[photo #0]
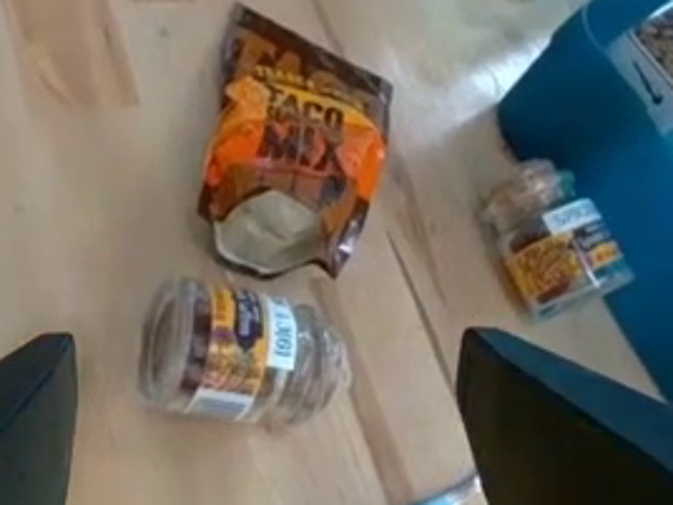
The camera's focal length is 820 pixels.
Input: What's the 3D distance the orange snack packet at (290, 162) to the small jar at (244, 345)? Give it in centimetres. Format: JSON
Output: {"estimate_cm": 8.0}
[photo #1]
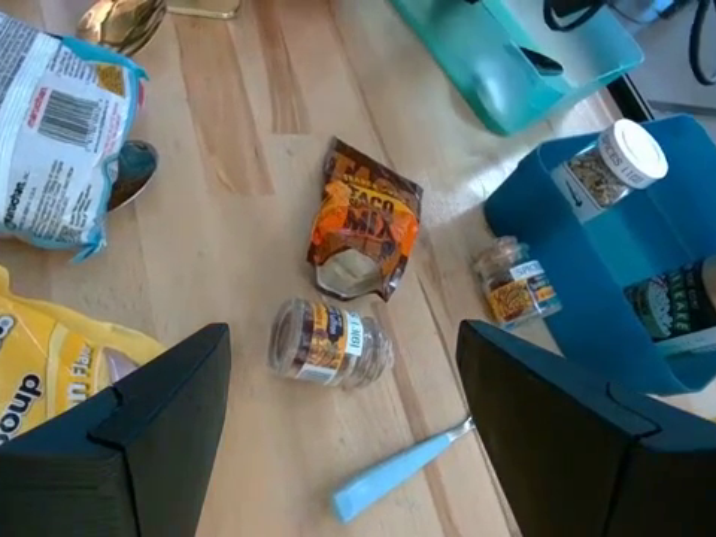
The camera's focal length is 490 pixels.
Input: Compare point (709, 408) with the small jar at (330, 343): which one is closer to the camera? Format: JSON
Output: {"estimate": "small jar at (330, 343)"}
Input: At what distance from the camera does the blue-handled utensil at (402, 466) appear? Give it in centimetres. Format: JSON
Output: {"estimate_cm": 26.6}
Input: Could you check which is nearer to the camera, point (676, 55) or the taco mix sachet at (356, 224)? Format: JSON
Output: {"estimate": "taco mix sachet at (356, 224)"}
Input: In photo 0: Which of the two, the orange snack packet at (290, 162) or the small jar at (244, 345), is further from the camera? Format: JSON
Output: {"estimate": "orange snack packet"}
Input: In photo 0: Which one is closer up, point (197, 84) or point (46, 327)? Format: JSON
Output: {"estimate": "point (46, 327)"}
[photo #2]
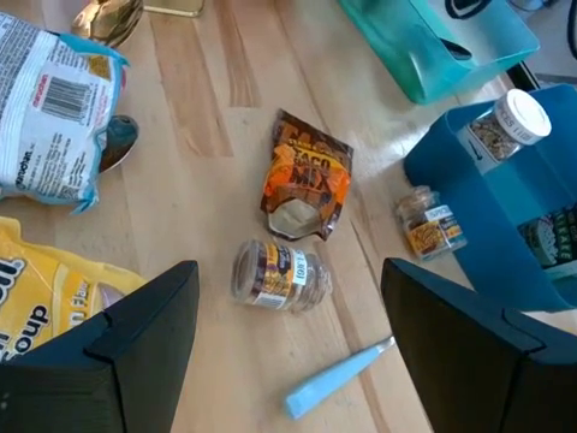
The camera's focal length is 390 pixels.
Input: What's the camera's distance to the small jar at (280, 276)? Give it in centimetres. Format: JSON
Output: {"estimate_cm": 24.0}
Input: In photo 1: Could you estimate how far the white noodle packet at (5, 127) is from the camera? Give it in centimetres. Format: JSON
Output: {"estimate_cm": 18.9}
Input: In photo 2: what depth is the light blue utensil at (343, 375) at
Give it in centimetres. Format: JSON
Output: {"estimate_cm": 26.5}
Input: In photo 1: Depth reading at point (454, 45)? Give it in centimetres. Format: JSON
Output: {"estimate_cm": 43.5}
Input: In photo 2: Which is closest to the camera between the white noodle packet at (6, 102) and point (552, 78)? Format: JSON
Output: {"estimate": "white noodle packet at (6, 102)"}
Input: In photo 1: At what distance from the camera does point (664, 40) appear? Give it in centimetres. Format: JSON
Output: {"estimate_cm": 311.1}
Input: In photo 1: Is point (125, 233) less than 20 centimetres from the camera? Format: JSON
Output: {"estimate": false}
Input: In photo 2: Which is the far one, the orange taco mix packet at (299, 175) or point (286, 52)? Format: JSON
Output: {"estimate": "point (286, 52)"}
